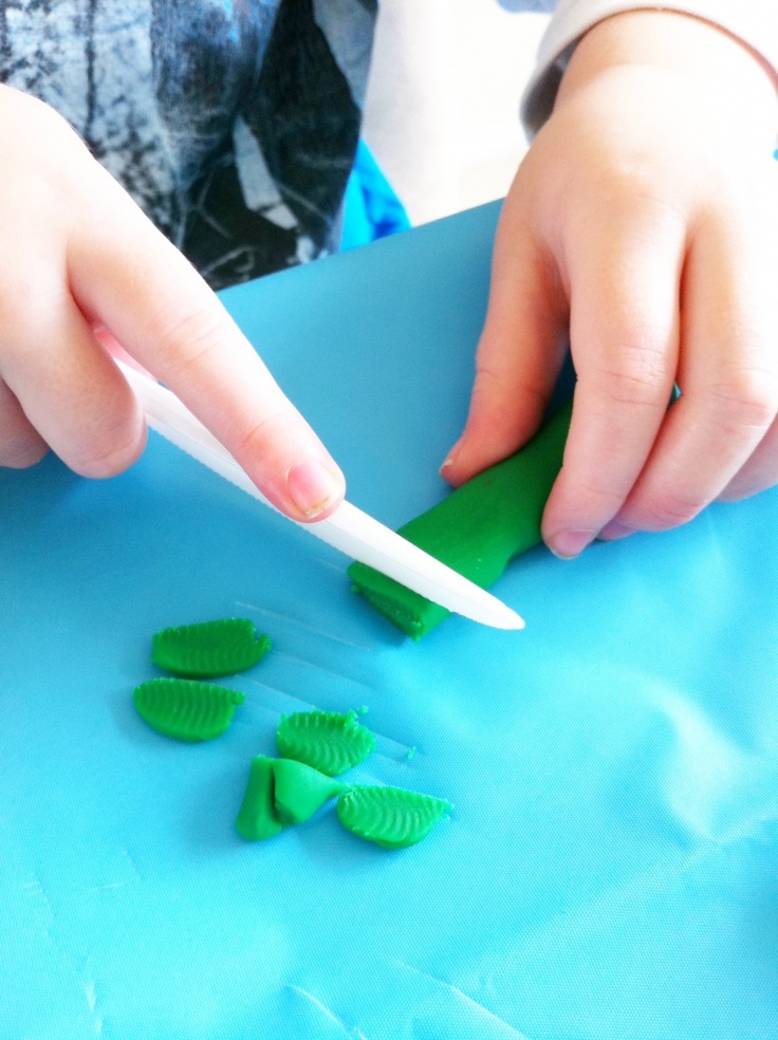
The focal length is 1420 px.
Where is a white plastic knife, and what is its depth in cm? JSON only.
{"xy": [335, 526], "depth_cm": 26.6}
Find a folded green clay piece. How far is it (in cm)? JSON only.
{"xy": [475, 528], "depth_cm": 28.1}
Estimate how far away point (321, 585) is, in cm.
28.1
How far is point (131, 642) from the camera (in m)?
0.275
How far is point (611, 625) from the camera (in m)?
0.276
